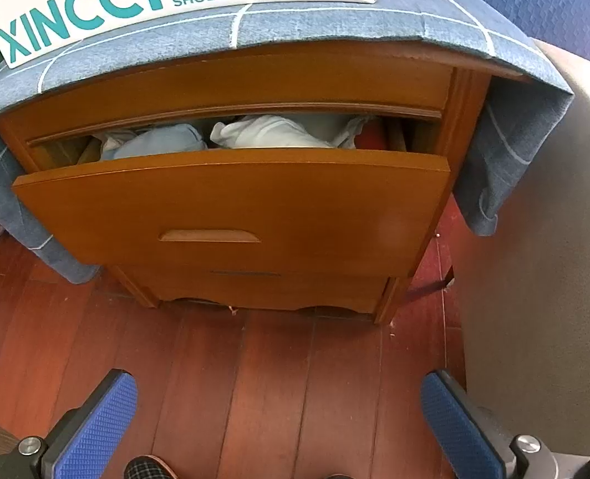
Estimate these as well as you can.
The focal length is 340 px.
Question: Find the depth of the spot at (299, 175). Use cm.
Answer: Depth: 22.7 centimeters.

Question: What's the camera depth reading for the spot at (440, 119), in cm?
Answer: Its depth is about 23.1 centimeters.

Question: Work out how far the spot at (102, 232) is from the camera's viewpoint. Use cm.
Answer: I'd estimate 30.4 centimeters.

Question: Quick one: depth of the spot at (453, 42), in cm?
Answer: The camera is 13.1 centimeters from the spot at (453, 42).

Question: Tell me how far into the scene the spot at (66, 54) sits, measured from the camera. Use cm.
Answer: Looks like 16.0 centimeters.

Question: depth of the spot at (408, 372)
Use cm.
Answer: That's 49.7 centimeters.

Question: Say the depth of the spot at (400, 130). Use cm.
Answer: The camera is 32.4 centimeters from the spot at (400, 130).

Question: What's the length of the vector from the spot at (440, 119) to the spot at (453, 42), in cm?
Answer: Just about 10.6 centimeters.

